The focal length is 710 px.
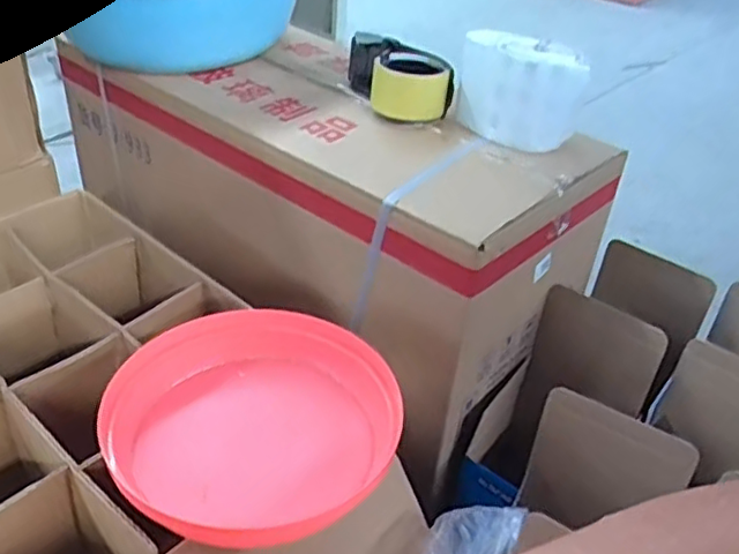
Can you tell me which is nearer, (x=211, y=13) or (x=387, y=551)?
(x=387, y=551)

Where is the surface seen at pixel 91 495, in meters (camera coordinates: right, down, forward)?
(-0.212, 0.167, 0.544)

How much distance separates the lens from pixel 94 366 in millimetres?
680

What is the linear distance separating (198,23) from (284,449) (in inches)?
21.71

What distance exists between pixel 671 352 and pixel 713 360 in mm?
40

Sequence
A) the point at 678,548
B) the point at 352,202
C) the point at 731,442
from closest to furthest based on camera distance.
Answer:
the point at 678,548
the point at 352,202
the point at 731,442

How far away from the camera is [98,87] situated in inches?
37.70

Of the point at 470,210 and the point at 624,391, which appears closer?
the point at 470,210

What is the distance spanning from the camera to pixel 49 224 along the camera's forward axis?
2.725 feet

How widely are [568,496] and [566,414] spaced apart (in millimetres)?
100

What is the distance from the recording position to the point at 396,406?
0.583 m

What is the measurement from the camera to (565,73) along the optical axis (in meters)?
0.707

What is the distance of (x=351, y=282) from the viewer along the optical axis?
0.755m

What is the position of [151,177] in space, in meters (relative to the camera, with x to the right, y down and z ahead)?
(-0.293, -0.134, 0.960)

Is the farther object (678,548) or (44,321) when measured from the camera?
(44,321)

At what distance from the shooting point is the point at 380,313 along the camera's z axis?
2.436ft

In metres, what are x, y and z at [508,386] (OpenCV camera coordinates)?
(0.164, 0.128, 0.840)

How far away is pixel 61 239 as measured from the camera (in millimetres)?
845

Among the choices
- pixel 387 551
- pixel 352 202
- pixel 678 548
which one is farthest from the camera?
pixel 352 202

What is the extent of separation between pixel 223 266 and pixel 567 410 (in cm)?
49.0

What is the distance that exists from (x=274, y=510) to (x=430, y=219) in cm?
28.5

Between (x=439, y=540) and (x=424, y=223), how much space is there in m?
0.274

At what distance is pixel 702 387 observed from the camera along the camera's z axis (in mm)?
752
